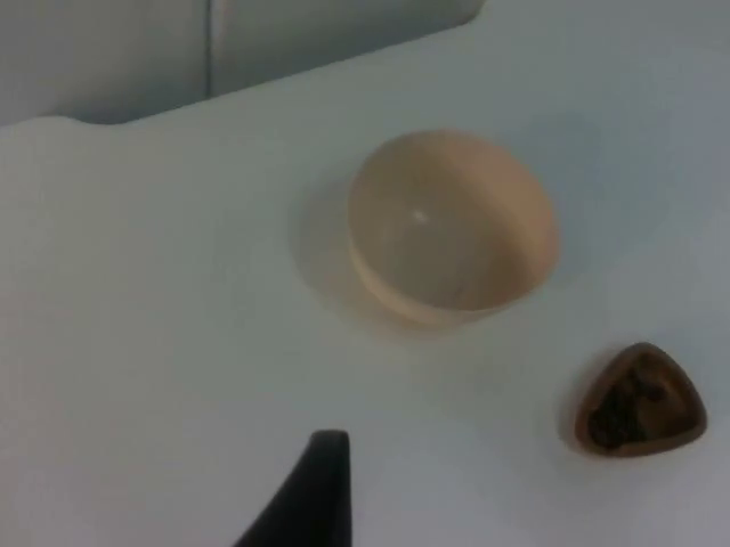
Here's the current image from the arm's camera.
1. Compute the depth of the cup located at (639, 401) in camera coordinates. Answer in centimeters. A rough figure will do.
50
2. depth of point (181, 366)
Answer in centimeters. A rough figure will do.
45
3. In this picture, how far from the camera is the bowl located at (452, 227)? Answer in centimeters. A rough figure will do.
54
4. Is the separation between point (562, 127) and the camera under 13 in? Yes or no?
No
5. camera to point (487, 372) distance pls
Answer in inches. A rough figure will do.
19
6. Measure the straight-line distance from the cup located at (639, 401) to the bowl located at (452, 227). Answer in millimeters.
184
